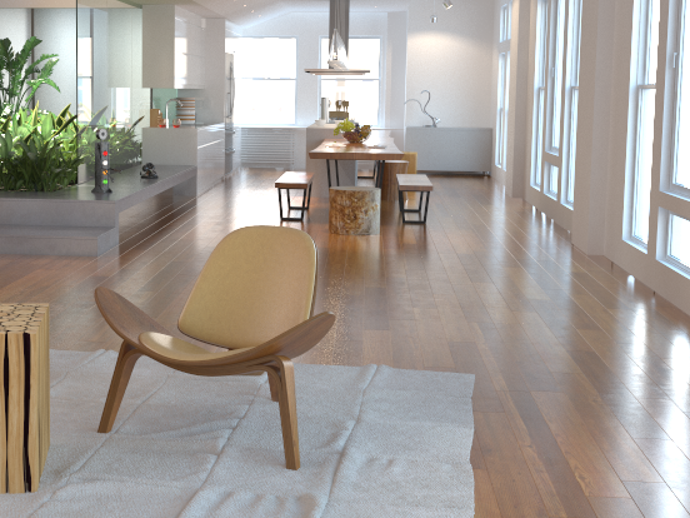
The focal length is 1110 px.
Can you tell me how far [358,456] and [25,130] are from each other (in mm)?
7406

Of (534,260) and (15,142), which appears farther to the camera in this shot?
(15,142)

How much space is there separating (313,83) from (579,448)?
14353mm

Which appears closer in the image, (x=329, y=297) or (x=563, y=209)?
(x=329, y=297)

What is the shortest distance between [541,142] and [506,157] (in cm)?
150

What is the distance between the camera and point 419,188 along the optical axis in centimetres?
1069

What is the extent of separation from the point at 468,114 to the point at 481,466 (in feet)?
45.8

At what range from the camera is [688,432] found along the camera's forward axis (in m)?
4.41

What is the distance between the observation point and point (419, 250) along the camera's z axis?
9066 millimetres

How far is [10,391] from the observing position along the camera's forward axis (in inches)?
134

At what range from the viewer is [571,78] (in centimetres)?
1088

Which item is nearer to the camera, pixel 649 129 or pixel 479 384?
pixel 479 384

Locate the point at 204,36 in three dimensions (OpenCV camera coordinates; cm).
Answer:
(-195, -310, 1525)

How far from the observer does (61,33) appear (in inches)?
535

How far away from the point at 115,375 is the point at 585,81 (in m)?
6.21

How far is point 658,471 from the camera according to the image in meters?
3.95

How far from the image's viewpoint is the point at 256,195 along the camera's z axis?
43.9 ft

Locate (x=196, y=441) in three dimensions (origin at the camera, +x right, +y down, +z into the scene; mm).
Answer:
(-530, 650, 3963)

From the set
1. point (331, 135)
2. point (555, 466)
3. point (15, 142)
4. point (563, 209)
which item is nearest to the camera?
point (555, 466)

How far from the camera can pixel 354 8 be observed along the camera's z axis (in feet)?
55.2

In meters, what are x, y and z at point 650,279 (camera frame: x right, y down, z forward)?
(2.01, 0.13, 7.60)

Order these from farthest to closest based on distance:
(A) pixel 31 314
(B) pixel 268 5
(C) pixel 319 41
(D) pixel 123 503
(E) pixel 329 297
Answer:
(C) pixel 319 41
(B) pixel 268 5
(E) pixel 329 297
(A) pixel 31 314
(D) pixel 123 503

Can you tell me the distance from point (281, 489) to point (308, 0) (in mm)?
12633
